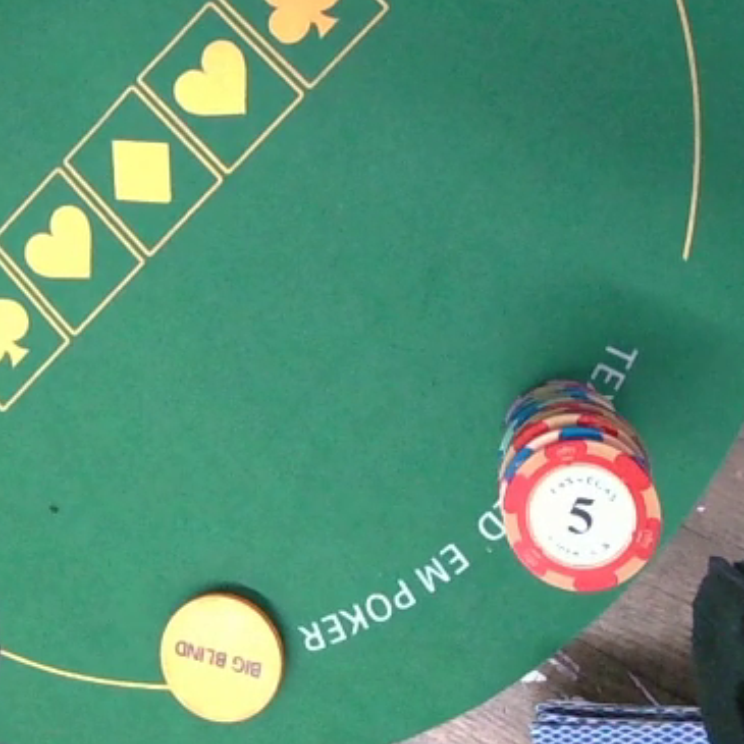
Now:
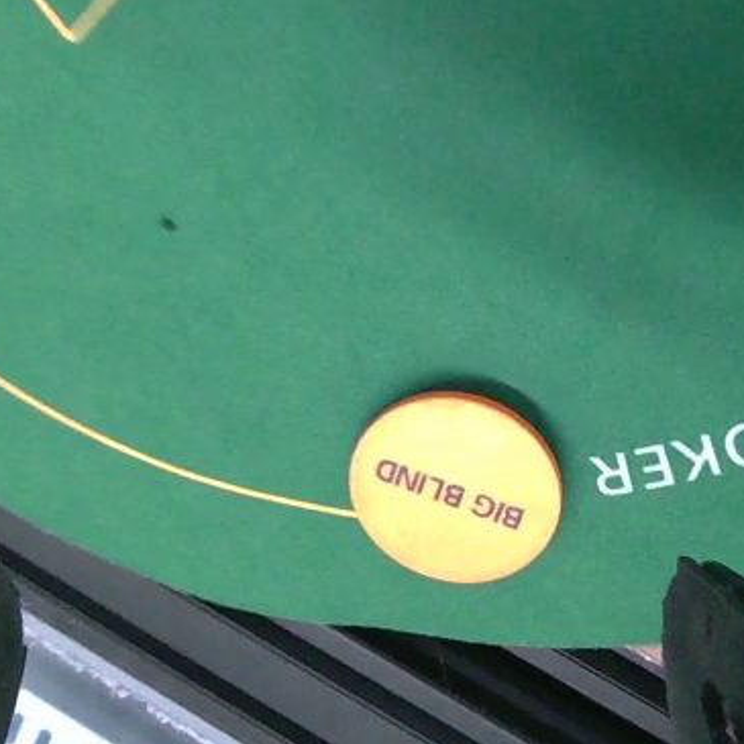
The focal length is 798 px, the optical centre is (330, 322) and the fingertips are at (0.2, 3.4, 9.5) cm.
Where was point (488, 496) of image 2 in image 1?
[240, 657]
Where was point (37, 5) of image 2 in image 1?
out of view
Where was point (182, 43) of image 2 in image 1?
[62, 409]
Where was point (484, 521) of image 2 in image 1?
[240, 675]
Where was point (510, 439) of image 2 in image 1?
[249, 618]
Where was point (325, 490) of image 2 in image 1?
[147, 671]
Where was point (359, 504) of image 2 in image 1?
[167, 674]
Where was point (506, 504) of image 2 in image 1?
[250, 661]
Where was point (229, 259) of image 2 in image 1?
[89, 527]
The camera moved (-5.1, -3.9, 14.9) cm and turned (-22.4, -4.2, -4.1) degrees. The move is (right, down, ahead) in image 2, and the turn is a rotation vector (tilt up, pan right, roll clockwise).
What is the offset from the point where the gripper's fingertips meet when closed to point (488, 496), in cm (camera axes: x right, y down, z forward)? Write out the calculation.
Same point in image 1: (240, 657)
Lens distortion: small
Without the rotation = (240, 657) rotated by (22.4, 4.2, 4.1) degrees = (293, 322)
Shift in x = 293 - 488 = -195 px
Pixels from centre = 293 - 330 = -37 px
Depth = (focal length * move right - pixels from centre * move ahead) / shift = (798 * (-5.1) - (-37) * 14.9) / (-195) = (-4069.8 - (-551.3)) / (-195) = -3518.5 / (-195) = 18.0 cm
Right of the camera = (x - centre x) * depth / focal length = (488 - 330) * 18.0 / 798 = 3.6 cm
Down from the camera = (y - centre y) * depth / focal length = (496 - 322) * 18.0 / 798 = 3.9 cm
From the fingertips = (right, down, depth) - fingertips = (3.6, 3.9, 18.0) - (0.2, 3.4, 9.5) = (3.4, 0.5, 8.5) cm
If I closed now, would that point be between the fingertips? no
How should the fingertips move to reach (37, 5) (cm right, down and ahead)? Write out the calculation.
Same point in image 1: out of view, so can't triangulate
Depth by eye ~ 17.7 cm
Right of the camera = (x - centre x) * depth / focal length = (37 - 330) * 17.7 / 798 = -6.5 cm
Down from the camera = (y - centre y) * depth / focal length = (5 - 322) * 17.7 / 798 = -7.0 cm
From the fingertips = (right, down, depth) - fingertips = (-6.5, -7.0, 17.7) - (0.2, 3.4, 9.5) = (-6.7, -10.4, 8.2) cm
If I closed now, would that point be between the fingertips? no
